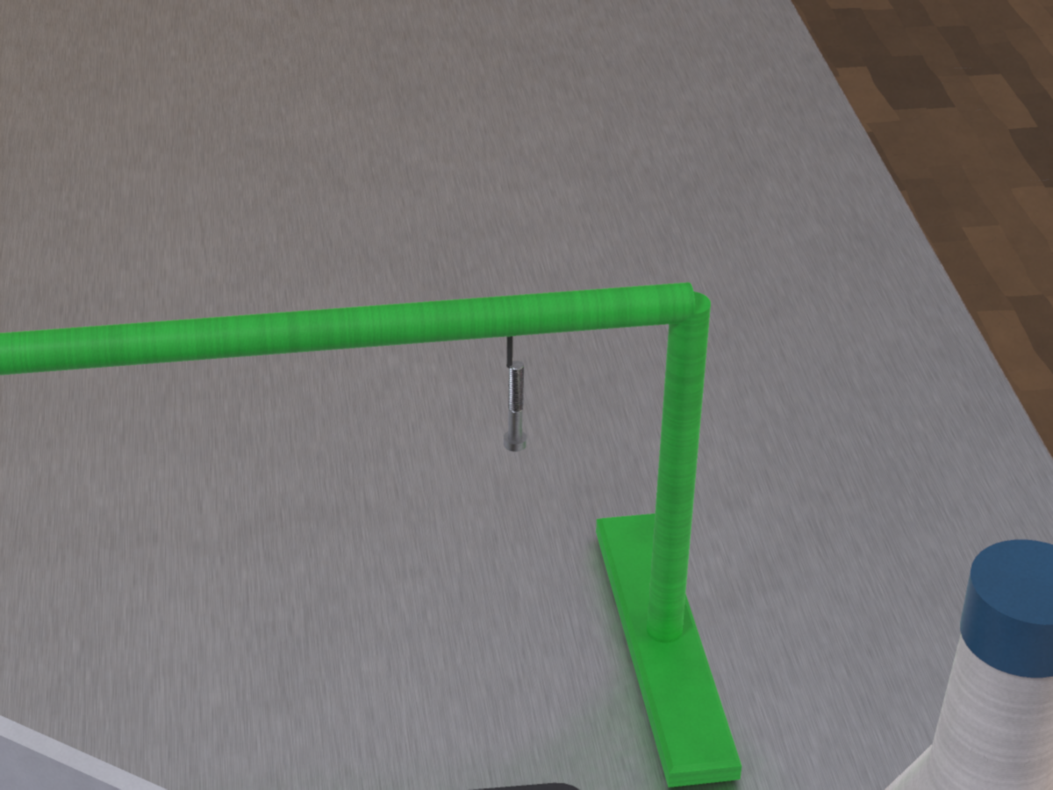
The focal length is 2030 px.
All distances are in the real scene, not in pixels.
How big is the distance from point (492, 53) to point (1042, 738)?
0.915 meters

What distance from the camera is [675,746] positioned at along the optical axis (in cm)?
82.6

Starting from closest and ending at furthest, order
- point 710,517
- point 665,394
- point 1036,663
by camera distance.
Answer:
point 1036,663 → point 665,394 → point 710,517

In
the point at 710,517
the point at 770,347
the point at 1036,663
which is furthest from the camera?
the point at 770,347

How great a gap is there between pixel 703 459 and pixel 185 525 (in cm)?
25.3

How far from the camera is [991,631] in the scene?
0.473 m

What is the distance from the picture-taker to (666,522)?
0.835m

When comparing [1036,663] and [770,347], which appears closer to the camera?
[1036,663]

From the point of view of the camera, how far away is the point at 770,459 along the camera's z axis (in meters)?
0.997

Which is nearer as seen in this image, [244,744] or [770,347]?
[244,744]

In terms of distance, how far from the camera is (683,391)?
2.603ft

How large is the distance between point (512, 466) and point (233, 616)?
16.4cm

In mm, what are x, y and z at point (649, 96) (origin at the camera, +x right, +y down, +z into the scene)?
(79, -191, 1294)

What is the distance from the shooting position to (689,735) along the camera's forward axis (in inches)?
32.71

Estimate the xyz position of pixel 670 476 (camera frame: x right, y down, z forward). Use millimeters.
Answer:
(58, 33, 820)

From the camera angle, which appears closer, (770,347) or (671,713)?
(671,713)

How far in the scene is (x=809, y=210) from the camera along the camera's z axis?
1.186m

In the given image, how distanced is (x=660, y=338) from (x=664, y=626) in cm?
24.7

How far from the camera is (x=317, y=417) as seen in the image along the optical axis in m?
1.018

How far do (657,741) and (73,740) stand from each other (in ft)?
0.793

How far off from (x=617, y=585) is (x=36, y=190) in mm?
479

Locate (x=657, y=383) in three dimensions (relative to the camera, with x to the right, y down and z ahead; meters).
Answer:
(0.068, -0.006, 1.046)

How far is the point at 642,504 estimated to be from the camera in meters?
0.968
